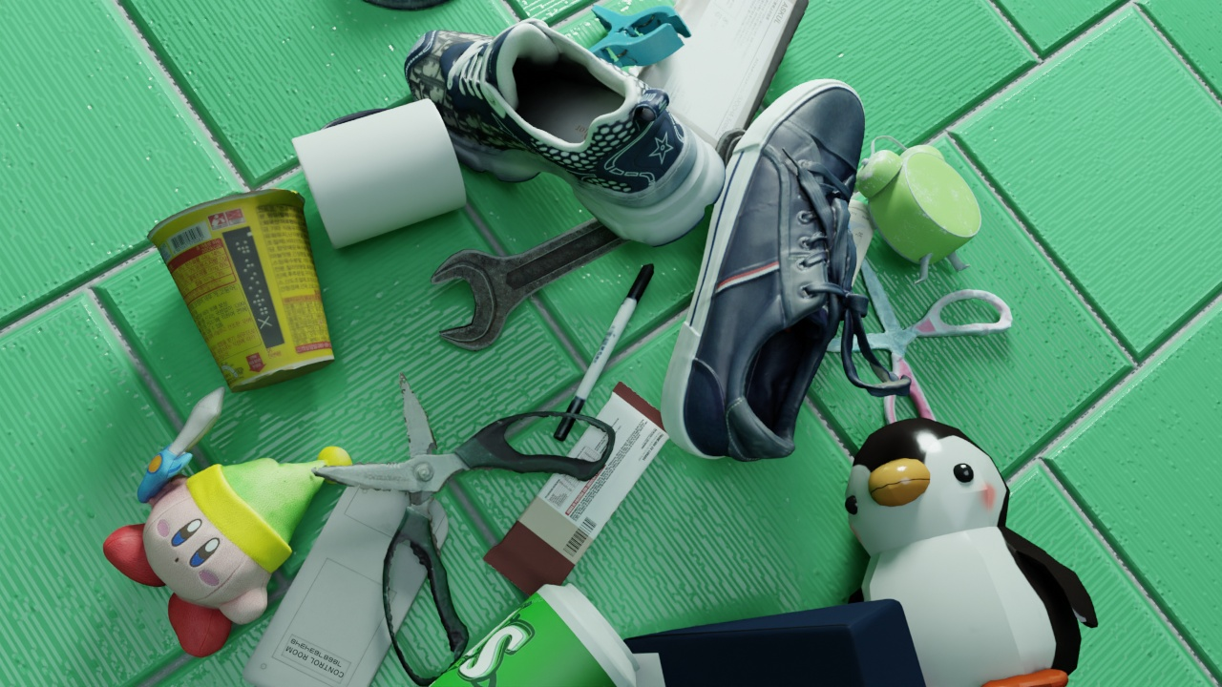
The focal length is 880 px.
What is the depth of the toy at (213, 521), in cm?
55.2
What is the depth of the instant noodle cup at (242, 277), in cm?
57.6
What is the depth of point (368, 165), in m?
0.582
